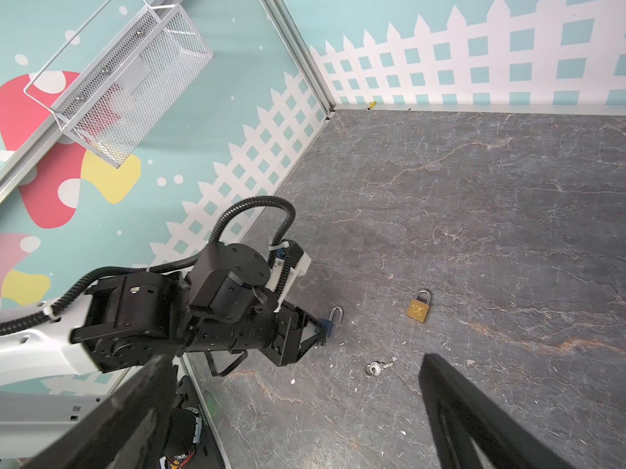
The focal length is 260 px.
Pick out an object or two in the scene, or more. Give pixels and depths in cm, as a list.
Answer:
- key (377, 367): 37.9 cm

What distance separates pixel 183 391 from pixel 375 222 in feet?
1.617

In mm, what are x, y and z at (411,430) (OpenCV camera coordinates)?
(116, 218, 329)

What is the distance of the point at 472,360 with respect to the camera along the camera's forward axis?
0.332 metres

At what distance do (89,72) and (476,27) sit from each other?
0.655 meters

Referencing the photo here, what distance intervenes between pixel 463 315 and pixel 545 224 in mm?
152

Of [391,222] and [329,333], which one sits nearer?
[329,333]

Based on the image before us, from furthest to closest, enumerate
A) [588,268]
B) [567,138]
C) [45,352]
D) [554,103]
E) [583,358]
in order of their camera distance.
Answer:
1. [554,103]
2. [567,138]
3. [588,268]
4. [583,358]
5. [45,352]

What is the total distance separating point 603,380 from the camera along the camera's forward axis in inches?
10.88

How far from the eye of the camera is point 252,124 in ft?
2.240

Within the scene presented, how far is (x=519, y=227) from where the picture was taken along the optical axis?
37.3cm

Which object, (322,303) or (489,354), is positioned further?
(322,303)

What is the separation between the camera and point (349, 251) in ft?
1.625

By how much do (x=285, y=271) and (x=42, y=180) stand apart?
1.643 ft

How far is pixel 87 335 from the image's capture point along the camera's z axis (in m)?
0.205

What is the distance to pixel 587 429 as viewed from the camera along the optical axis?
0.267 m

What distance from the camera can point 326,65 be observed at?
0.699 metres

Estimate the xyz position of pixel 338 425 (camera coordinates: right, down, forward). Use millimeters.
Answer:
(33, 242, 370)
